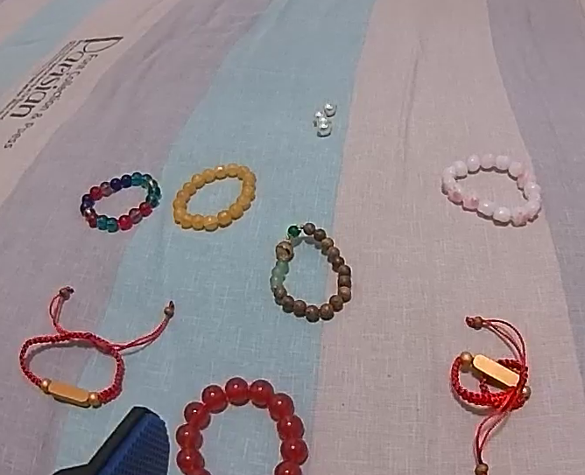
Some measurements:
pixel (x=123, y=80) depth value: 569 mm
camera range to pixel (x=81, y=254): 374 mm
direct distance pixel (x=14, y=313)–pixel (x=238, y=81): 313 mm
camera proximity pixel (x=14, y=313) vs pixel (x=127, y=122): pixel (x=14, y=313)
